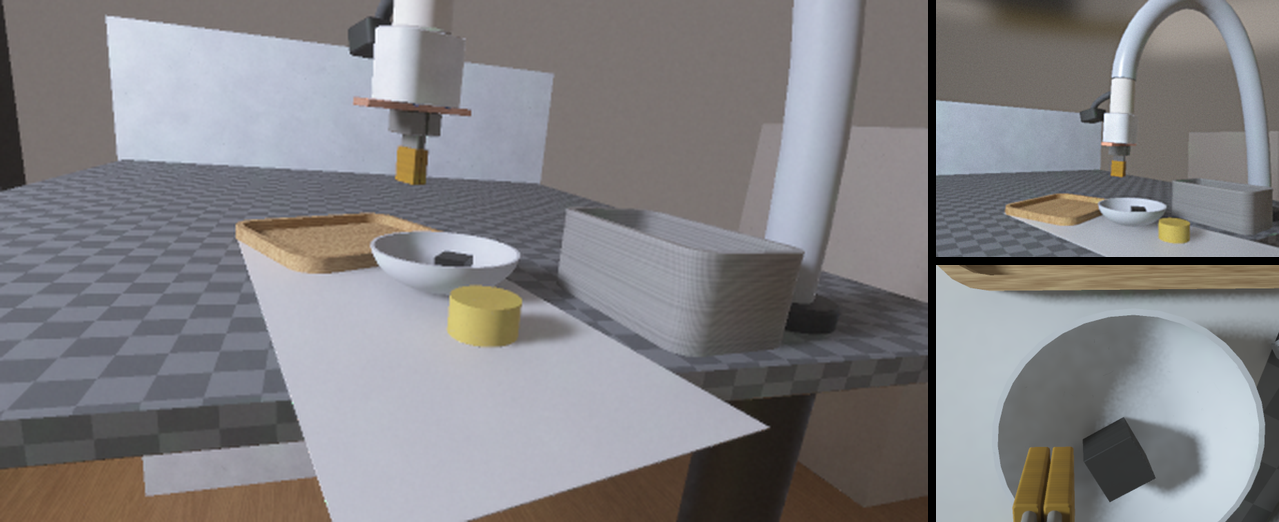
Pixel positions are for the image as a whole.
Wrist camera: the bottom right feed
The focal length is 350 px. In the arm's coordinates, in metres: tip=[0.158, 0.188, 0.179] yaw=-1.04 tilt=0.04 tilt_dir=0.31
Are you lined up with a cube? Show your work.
Cube: at (1117, 460)
Going straight down, the gripper lands at: (1063, 397)
Offset right in the picture: about 0.029 m
Offset up in the picture: about -0.026 m
Picture right, in the arm's axes = (cos(yaw), sin(yaw)) = (cos(-1.04), sin(-1.04)) = (0.506, -0.862)
Picture up, in the arm's axes = (-sin(yaw), cos(yaw)) = (0.862, 0.506)
Move = offset right * picture right + offset up * picture up = 0.029 * (0.506, -0.862) + (-0.026) * (0.862, 0.506) = (-0.008, -0.038) m
Target = tip + move = (0.158, 0.188) + (-0.008, -0.038) = (0.150, 0.150) m
Length of the move = sqrt((-0.008)^2 + (-0.038)^2) = 0.039 m
Lined up (within 0.02 m)? 0.039 >= 0.02, so no
